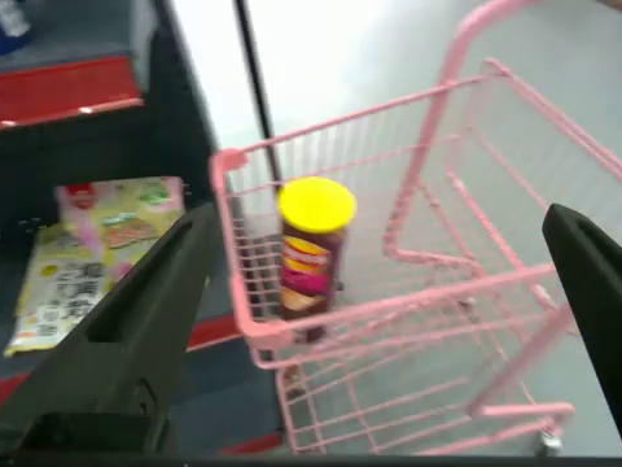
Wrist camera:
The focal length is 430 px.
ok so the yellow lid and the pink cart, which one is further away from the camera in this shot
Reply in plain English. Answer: the pink cart
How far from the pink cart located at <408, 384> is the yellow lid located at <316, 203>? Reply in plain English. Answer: The distance is about 827 millimetres.
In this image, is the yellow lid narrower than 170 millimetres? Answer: Yes
